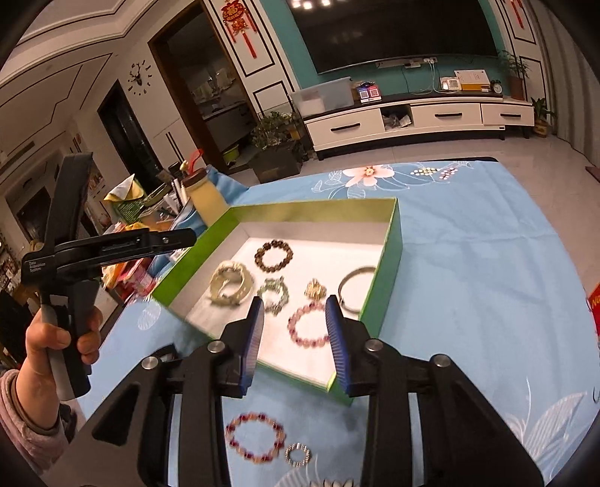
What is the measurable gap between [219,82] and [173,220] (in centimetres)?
406.0

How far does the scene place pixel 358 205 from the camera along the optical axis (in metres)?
0.264

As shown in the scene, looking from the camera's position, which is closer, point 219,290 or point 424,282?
point 424,282

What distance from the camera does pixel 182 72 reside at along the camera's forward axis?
277.8 cm

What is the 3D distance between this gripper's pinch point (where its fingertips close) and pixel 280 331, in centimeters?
13.2

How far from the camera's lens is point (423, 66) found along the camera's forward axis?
124.6 centimetres

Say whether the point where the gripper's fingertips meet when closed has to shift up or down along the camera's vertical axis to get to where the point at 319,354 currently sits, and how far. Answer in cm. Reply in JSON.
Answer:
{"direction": "down", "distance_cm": 7.2}

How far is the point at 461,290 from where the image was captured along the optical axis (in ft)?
0.638

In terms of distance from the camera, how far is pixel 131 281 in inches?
15.38

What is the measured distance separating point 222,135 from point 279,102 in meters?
1.508

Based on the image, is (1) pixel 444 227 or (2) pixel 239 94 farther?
(2) pixel 239 94

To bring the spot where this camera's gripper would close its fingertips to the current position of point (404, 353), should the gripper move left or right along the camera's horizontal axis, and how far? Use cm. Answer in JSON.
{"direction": "right", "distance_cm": 9.7}

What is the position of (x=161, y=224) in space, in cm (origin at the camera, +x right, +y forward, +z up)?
(-36.8, 55.1, 5.1)

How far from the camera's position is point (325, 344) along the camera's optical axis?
0.701 feet

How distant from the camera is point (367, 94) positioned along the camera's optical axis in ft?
4.644

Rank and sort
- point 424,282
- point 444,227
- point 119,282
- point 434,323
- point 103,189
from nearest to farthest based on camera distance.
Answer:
point 434,323, point 424,282, point 444,227, point 119,282, point 103,189

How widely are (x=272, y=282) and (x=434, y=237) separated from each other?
224 millimetres

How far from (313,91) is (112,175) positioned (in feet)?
10.980

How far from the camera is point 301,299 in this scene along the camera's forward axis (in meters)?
0.269

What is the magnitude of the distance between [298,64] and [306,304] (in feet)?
6.809

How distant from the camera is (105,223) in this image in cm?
305.8

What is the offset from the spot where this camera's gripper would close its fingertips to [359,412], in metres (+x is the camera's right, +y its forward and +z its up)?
(0.051, 0.022, -0.106)

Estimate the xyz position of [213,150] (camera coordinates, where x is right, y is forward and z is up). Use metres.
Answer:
(-1.049, 2.635, 1.193)

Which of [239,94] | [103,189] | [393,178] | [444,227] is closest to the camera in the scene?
[444,227]

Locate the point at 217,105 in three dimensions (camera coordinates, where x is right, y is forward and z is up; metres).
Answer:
(-1.437, 3.488, 2.525)

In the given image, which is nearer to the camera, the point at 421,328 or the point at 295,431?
the point at 295,431

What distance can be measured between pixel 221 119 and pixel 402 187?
3.367m
